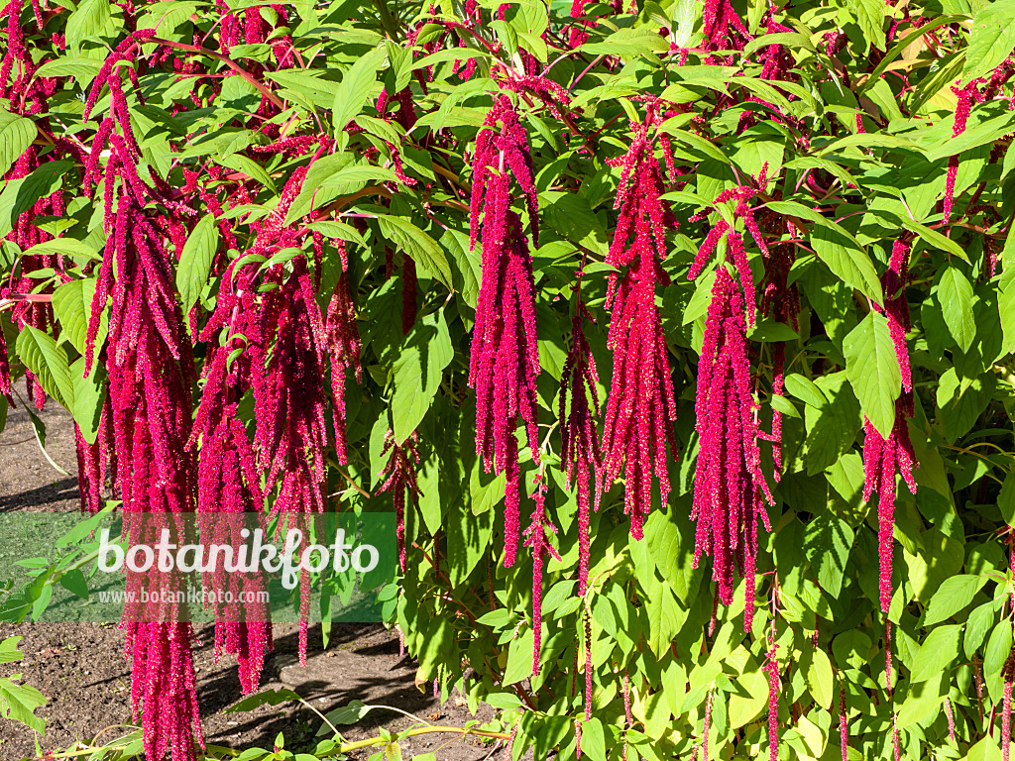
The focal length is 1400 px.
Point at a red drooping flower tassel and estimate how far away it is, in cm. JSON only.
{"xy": [506, 309], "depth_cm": 104.8}
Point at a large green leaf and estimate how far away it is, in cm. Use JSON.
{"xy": [419, 374], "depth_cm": 127.7}
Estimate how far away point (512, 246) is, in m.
1.05
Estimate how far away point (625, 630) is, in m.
1.59
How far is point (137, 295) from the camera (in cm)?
108.4
